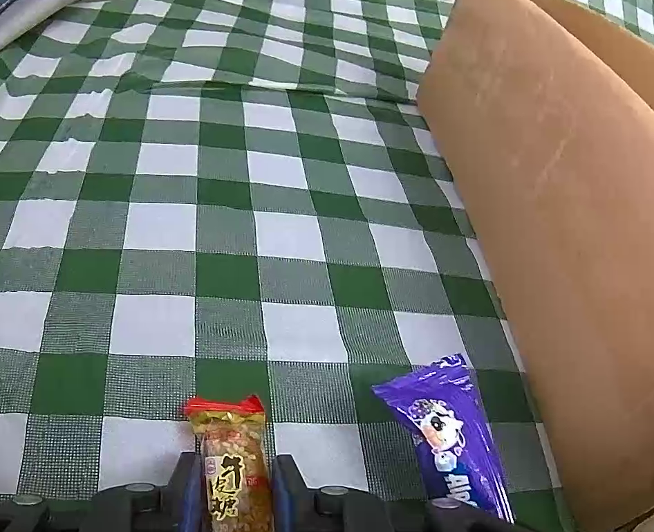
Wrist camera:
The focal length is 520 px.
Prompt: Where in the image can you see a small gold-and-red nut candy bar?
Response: 238,490

